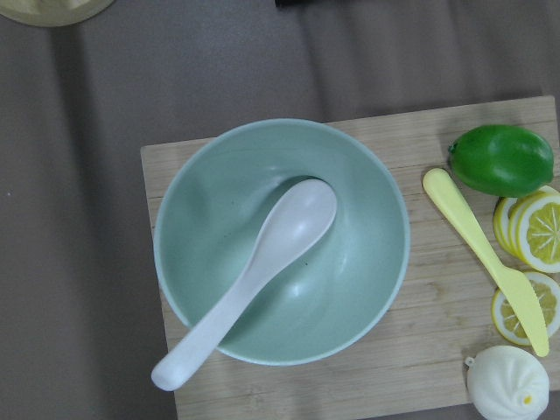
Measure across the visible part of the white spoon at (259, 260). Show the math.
Actual size ≈ 14.8 cm
Endpoints: (151, 377), (329, 186)
Size in the image = √((329 − 151)² + (377 − 186)²) = 261 px
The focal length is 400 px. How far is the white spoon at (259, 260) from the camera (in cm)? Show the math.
Depth = focal length × actual size ÷ size in the image = 400 × 14.8 ÷ 261 = 22.7 cm
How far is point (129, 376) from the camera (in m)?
0.33
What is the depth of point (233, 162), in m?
0.23
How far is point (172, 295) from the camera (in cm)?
21.4
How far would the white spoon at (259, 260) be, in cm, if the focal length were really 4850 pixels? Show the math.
Depth = focal length × actual size ÷ size in the image = 4850 × 14.8 ÷ 261 = 275.0 cm
